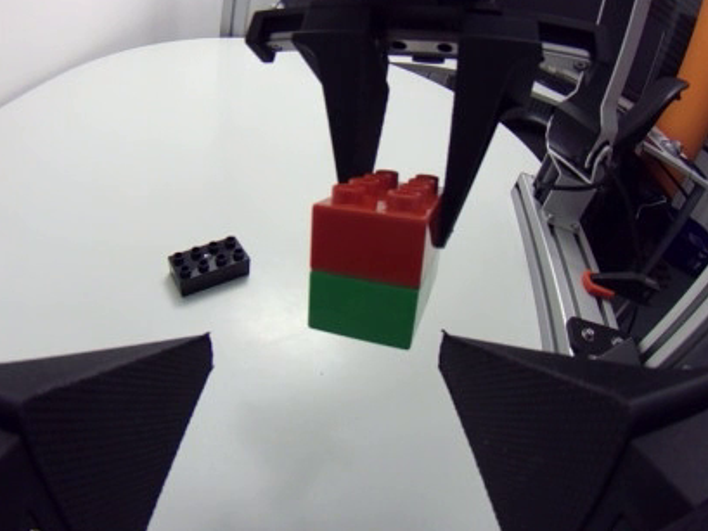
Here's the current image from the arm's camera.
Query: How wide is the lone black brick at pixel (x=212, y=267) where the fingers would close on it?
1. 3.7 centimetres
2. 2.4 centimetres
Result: 1. 3.7 centimetres
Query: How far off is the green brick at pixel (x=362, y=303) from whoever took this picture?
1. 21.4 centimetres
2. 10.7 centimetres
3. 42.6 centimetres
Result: 2. 10.7 centimetres
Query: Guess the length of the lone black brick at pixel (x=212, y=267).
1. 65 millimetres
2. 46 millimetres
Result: 1. 65 millimetres
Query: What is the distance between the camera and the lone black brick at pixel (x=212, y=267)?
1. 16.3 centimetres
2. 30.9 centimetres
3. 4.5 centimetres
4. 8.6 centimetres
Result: 2. 30.9 centimetres
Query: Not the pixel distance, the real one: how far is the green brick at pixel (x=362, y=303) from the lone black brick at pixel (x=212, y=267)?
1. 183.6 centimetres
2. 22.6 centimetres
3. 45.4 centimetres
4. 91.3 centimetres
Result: 2. 22.6 centimetres
